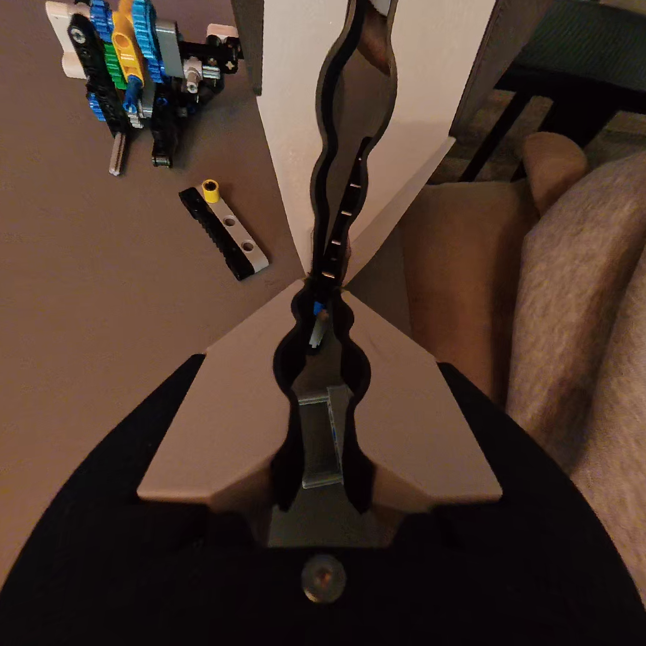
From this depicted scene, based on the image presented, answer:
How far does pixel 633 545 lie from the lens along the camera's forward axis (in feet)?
0.40

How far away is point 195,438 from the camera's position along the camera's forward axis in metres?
0.07

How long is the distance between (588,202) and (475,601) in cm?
21.3

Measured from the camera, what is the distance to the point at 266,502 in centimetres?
7.0

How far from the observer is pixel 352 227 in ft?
0.42

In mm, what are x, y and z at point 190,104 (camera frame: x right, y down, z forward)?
(-69, -116, 198)

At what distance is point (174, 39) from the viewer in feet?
0.52

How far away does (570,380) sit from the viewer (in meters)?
0.16

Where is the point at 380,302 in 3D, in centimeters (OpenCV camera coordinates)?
(2.9, -1.1, 18.4)

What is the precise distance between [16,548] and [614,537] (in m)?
0.20

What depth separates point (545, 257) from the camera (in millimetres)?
187

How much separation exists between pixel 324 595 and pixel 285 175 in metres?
0.12

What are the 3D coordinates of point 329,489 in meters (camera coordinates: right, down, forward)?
(0.003, 0.067, 0.149)

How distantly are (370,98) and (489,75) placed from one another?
0.502ft

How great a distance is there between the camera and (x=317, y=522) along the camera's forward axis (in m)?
0.14

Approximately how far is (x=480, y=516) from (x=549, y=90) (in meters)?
0.32

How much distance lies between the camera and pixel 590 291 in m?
0.17

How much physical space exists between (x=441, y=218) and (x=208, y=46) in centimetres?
14.6
